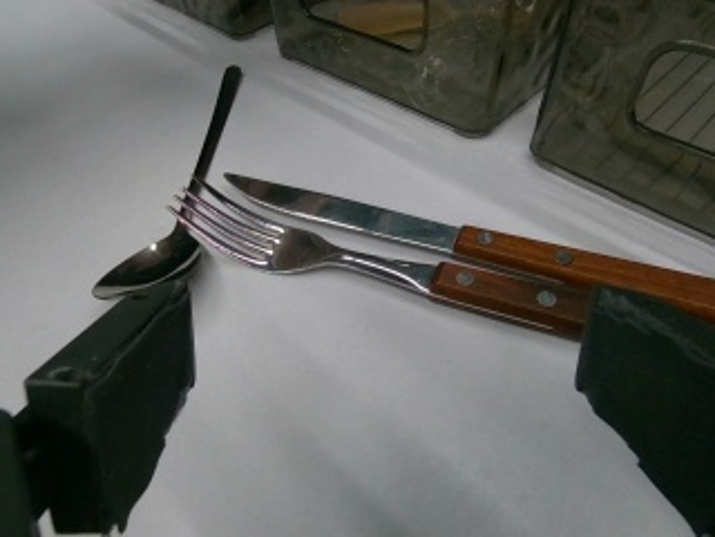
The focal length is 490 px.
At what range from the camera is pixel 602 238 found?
185 millimetres

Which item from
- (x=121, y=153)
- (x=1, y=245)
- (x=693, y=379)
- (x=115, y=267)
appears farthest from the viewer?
(x=121, y=153)

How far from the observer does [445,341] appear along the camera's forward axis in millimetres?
161

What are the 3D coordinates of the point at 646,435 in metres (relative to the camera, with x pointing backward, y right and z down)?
(-0.079, 0.046, 0.027)

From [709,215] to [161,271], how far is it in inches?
7.74

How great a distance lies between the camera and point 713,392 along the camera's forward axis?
0.217 ft

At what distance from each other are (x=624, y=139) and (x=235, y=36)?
247mm

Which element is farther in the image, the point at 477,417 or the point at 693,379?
the point at 477,417

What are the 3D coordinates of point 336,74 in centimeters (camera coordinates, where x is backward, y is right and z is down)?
(-26.9, -1.2, -10.7)

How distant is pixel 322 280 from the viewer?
7.09 inches

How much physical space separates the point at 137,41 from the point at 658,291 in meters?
0.34

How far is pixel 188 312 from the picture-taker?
0.09 metres

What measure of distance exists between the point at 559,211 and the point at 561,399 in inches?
3.19

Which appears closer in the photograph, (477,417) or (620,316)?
(620,316)

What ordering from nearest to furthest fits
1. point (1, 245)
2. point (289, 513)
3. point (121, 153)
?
1. point (289, 513)
2. point (1, 245)
3. point (121, 153)

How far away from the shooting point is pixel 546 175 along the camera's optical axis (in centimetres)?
20.9

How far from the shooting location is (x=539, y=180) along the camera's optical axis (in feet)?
0.68

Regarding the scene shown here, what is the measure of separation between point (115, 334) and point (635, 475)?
134mm

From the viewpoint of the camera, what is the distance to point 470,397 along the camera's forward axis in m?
0.15

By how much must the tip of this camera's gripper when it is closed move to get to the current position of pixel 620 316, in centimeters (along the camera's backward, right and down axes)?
(2.9, 4.0, -0.1)

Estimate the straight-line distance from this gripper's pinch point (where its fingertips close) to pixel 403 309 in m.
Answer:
0.06

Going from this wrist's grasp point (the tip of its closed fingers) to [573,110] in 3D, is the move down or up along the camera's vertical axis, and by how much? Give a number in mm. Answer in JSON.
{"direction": "up", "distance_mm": 69}

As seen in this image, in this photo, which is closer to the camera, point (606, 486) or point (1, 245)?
point (606, 486)

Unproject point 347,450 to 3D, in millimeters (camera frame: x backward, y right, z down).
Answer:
(-140, -3, 53)

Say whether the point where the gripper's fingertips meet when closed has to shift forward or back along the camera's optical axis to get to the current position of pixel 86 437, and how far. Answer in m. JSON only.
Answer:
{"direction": "back", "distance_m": 0.054}

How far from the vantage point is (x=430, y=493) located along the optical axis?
131 millimetres

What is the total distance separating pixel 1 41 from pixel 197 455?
373 millimetres
